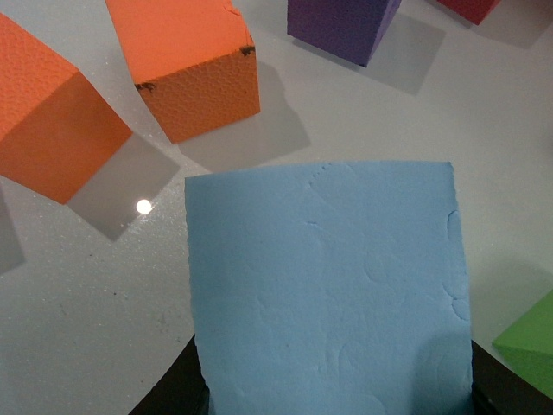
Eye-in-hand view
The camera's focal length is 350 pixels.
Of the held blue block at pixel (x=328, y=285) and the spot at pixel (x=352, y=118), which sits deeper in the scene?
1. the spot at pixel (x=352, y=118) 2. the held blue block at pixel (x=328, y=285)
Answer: 1
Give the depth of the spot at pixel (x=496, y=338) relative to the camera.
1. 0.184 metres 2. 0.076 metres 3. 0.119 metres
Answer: 1
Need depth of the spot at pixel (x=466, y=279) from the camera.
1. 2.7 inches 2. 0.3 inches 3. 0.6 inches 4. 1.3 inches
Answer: 1
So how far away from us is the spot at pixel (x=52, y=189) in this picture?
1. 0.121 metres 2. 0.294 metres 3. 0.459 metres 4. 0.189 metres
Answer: 4
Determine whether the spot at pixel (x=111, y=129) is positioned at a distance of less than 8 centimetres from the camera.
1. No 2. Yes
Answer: 1
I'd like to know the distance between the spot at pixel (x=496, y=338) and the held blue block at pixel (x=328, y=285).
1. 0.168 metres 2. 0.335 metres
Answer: 1
